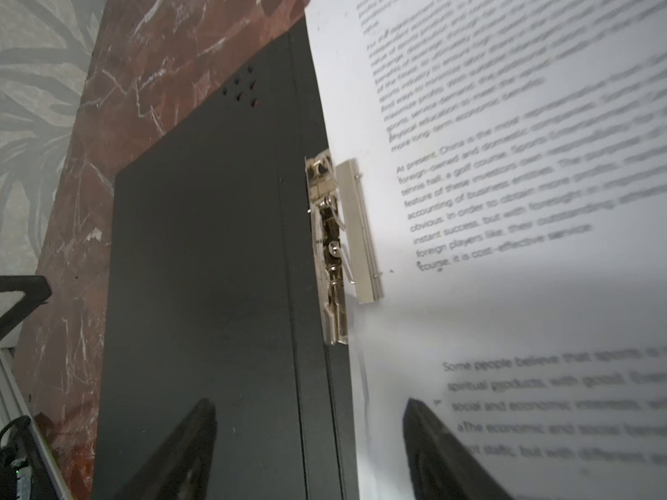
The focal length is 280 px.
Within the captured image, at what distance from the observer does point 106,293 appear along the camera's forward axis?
277 millimetres

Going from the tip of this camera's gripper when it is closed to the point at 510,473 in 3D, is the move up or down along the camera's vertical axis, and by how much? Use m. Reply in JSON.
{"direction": "down", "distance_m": 0.020}

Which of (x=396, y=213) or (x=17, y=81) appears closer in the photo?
(x=396, y=213)

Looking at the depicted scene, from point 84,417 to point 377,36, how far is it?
1.297 feet

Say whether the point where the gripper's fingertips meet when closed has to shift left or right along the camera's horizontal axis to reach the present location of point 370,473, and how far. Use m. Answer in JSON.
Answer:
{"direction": "right", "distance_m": 0.025}

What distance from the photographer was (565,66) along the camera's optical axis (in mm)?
114

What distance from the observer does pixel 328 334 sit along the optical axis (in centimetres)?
14.2

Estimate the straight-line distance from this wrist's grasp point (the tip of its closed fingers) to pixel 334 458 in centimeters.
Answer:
5.4

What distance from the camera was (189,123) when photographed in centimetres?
24.5

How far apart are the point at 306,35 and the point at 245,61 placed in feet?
0.207

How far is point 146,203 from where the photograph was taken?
25.7 centimetres

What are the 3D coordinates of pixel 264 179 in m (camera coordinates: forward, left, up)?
(0.184, 0.047, 0.043)

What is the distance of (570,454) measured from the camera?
0.095 m

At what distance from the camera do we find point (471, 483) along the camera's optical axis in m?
0.063

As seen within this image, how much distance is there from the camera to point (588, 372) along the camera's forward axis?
9.7cm

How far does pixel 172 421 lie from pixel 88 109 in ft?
1.585

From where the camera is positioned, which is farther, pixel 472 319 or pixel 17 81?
pixel 17 81

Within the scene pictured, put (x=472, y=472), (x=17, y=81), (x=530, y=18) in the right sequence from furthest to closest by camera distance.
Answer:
(x=17, y=81) → (x=530, y=18) → (x=472, y=472)

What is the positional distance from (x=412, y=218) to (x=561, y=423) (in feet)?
0.272

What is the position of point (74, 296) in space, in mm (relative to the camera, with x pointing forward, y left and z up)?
(321, 325, -54)

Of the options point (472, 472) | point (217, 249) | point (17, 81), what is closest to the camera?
point (472, 472)

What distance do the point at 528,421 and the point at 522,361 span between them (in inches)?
0.71

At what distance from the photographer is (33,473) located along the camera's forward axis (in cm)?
27.5

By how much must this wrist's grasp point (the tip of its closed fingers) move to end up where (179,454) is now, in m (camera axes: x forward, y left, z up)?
(-0.028, 0.028, 0.004)

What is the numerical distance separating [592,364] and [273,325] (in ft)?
0.435

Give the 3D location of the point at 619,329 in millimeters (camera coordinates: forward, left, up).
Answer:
(95, -87, -23)

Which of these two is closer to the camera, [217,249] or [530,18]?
[530,18]
